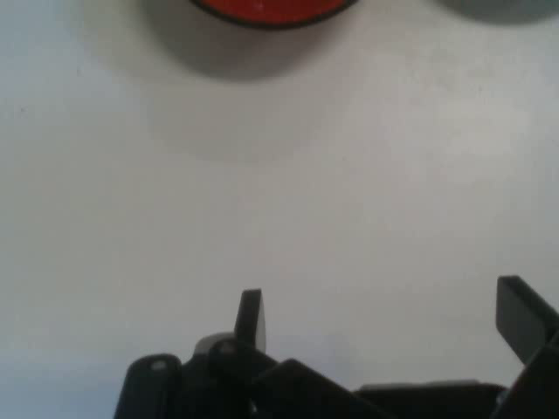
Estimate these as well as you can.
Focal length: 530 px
the spot at pixel <339, 291> depth ... 13.7 in
the spot at pixel <207, 34> depth (from camera) ... 13.7 in
3D dist the spot at pixel <22, 50> to the spot at pixel <207, 34> ... 4.8 in
